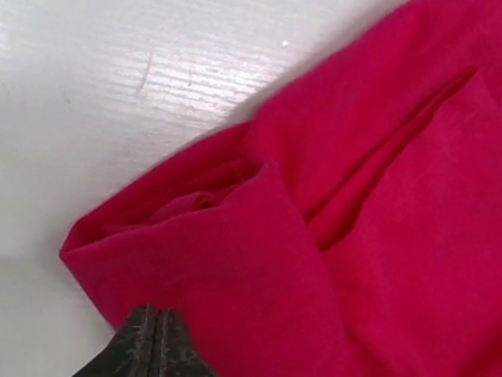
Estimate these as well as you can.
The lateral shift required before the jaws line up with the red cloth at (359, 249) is 3in right.
